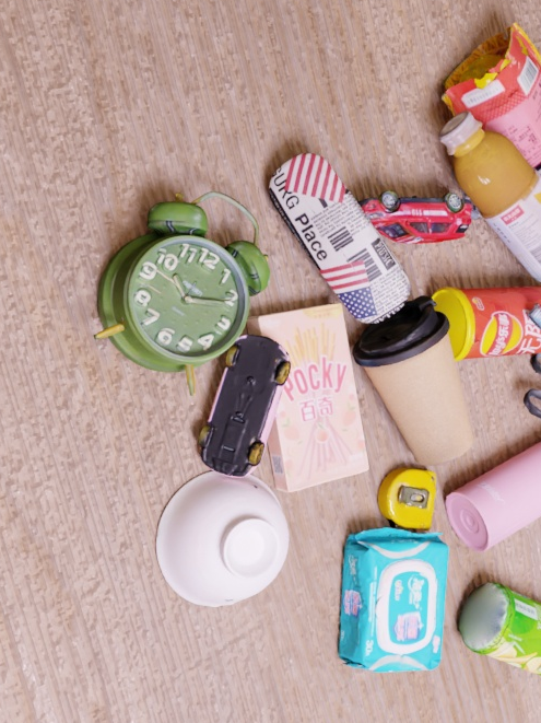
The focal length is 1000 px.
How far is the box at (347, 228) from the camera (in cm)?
88.6
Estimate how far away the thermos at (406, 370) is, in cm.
92.5
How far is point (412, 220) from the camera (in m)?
0.912
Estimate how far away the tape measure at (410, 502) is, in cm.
95.2
